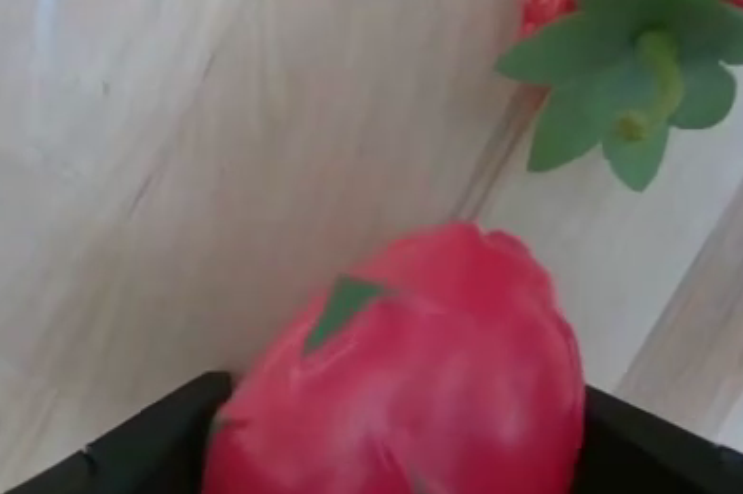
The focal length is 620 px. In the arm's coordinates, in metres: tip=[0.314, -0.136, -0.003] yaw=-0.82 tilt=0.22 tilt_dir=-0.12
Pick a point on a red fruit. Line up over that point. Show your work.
Red fruit: at (396, 441)
Where the gripper would land: (384, 402)
Offset right in the image: about -0.008 m
Offset up in the image: about 0.009 m, ignoring height (the point only appears below the landing spot because of the viewpoint)
Image right, in the arm's axes = (cos(yaw), sin(yaw)) = (cos(-0.82), sin(-0.82)) = (0.682, -0.731)
Image up, in the arm's axes = (-sin(yaw), cos(yaw)) = (0.731, 0.682)
Move = offset right * image right + offset up * image up = -0.008 * (0.682, -0.731) + 0.009 * (0.731, 0.682) = (0.001, 0.012) m
New position = tip + move = (0.314, -0.136) + (0.001, 0.012) = (0.315, -0.124) m
Length of the move = sqrt(0.001^2 + 0.012^2) = 0.012 m
Lined up before the move (within 0.02 m)? 0.012 < 0.02, so yes
